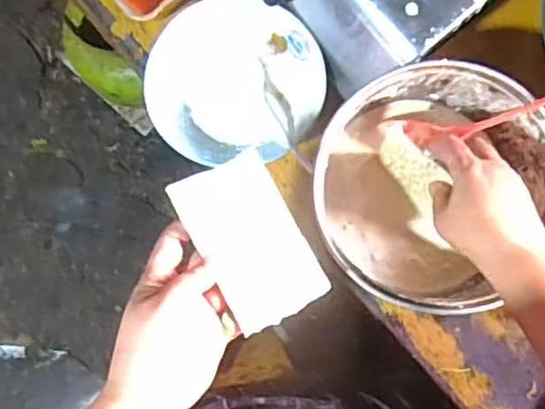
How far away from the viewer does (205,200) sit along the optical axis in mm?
452

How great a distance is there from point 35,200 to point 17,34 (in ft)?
1.125

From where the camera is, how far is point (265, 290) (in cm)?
46.0

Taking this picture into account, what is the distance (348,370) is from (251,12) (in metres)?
0.493

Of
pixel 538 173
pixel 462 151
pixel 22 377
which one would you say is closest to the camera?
pixel 462 151

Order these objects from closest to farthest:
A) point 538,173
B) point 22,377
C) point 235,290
point 235,290, point 538,173, point 22,377

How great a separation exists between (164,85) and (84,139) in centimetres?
75.9

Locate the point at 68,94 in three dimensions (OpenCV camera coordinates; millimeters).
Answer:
(-412, -223, 1305)

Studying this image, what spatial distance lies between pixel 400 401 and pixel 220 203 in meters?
0.519

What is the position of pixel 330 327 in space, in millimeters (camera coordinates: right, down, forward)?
(77, 164, 878)

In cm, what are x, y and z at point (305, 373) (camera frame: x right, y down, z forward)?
(4.3, 22.3, 86.7)

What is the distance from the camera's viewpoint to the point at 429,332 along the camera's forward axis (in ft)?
2.052

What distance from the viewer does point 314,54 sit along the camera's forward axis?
1.952ft

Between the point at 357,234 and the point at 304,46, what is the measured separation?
18.2cm

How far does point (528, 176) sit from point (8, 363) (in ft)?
3.424

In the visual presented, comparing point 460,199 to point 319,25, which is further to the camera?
point 319,25

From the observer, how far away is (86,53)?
3.737ft

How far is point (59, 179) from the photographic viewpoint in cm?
129.4

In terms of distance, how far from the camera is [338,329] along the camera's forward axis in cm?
87.6

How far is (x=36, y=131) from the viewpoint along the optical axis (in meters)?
1.294

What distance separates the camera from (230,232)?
0.456m

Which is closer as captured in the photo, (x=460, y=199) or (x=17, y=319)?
(x=460, y=199)
